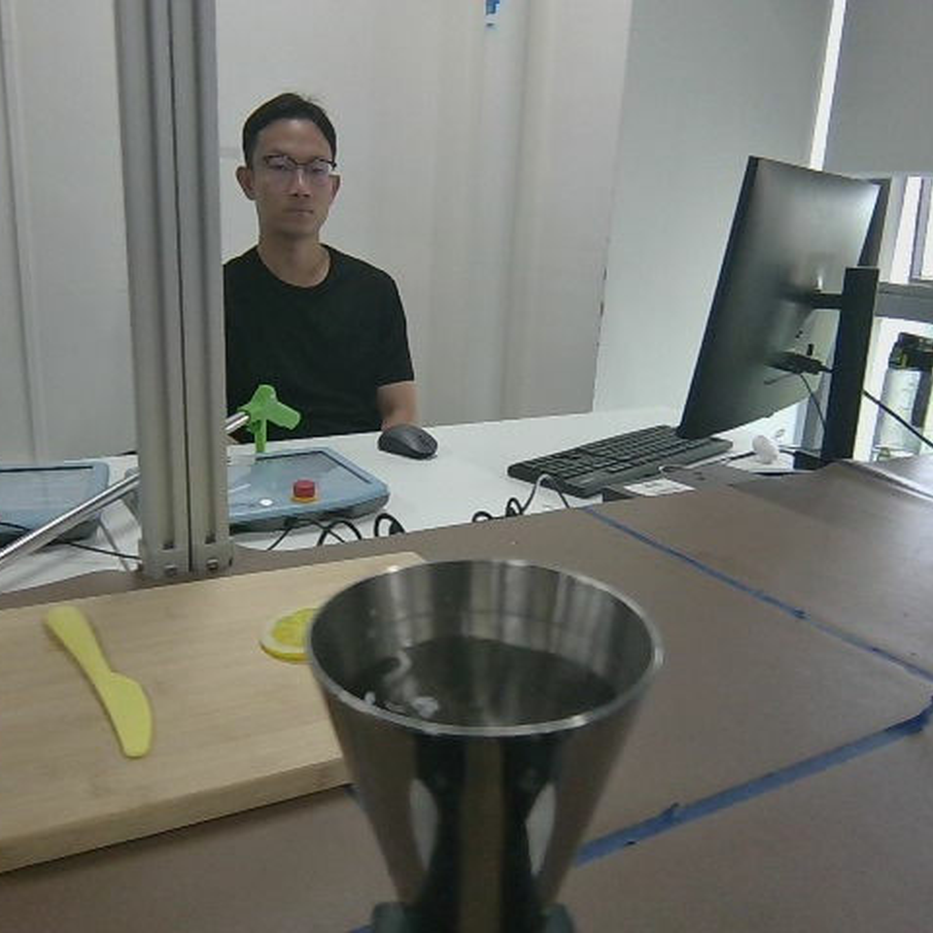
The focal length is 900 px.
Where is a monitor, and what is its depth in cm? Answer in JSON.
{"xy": [797, 282], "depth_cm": 114.1}
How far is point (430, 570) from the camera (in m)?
0.148
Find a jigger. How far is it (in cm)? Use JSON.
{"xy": [486, 681], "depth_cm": 15.1}
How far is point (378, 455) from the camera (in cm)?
142.5
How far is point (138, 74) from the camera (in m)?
0.581
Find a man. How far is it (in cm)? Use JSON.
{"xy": [313, 315], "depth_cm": 179.3}
